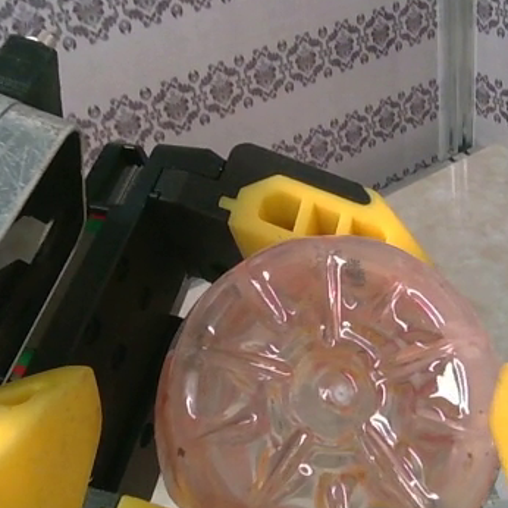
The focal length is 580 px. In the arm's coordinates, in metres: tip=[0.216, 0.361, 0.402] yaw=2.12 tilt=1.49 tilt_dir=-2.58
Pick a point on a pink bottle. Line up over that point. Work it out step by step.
Pink bottle: at (331, 392)
Spot straight below the gripper: (314, 463)
Error right in the picture ~ 0.005 m
Error up in the picture ~ 0.011 m
Picture right, in the arm's axes = (cos(yaw), sin(yaw)) = (cos(2.12), sin(2.12)) = (-0.522, 0.853)
Picture up, in the arm's axes = (-sin(yaw), cos(yaw)) = (-0.853, -0.522)
Move = error right * picture right + error up * picture up = 0.005 * (-0.522, 0.853) + 0.011 * (-0.853, -0.522) = (-0.012, -0.001) m
Goal = tip + move = (0.216, 0.361) + (-0.012, -0.001) = (0.204, 0.360) m
Length of the move = sqrt((-0.012)**2 + (-0.001)**2) = 0.012 m
Already lined up (within 0.02 m)? 0.012 < 0.02, so yes
